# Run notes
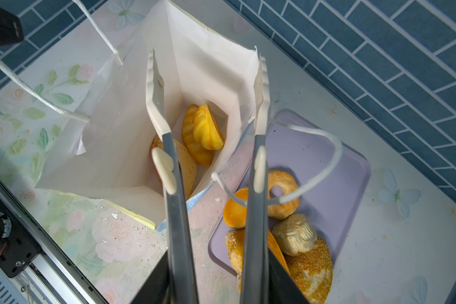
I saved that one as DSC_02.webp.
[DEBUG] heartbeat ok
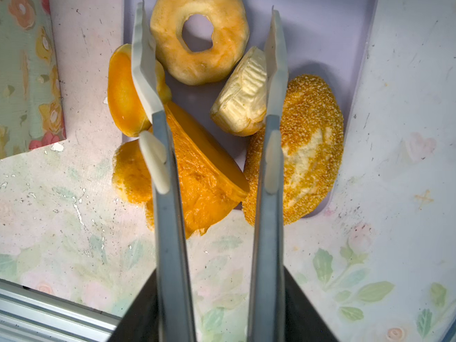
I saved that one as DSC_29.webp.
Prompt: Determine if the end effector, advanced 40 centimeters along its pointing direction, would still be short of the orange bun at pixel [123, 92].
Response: no

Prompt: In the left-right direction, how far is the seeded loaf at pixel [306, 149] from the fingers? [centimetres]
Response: right: 9.1 centimeters

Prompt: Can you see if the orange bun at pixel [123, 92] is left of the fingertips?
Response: yes

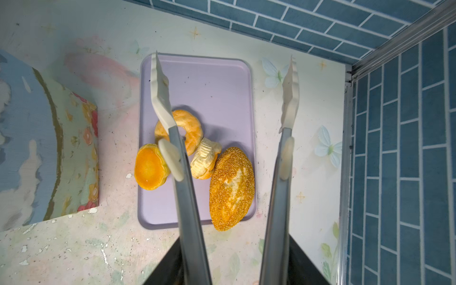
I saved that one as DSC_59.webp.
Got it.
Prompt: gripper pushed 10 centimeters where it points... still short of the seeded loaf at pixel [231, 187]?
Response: yes

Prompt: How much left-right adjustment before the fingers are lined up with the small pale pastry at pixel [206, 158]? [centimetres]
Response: left: 4.6 centimeters

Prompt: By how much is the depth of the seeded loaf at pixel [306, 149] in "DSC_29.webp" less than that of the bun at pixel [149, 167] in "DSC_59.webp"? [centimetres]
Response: 9.0 centimeters

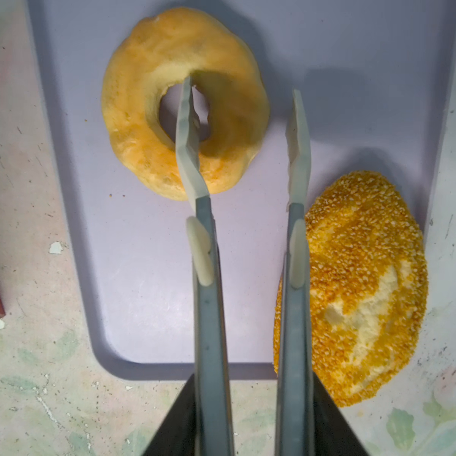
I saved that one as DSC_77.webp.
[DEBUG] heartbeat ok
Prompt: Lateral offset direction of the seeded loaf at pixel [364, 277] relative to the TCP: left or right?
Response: right

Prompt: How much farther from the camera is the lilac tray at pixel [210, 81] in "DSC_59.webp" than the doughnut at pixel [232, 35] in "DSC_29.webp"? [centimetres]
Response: 17.3 centimeters

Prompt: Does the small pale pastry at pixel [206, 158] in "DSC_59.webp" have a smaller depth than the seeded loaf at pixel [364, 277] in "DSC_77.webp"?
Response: no

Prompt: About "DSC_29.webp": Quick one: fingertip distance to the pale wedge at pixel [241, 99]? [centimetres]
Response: roughly 14.1 centimeters

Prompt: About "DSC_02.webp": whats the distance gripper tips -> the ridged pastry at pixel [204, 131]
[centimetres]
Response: roughly 24.5 centimeters

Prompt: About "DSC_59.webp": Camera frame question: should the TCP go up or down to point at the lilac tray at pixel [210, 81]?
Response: up

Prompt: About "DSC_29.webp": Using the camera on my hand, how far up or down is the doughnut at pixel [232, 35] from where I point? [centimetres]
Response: up: 7.4 centimeters

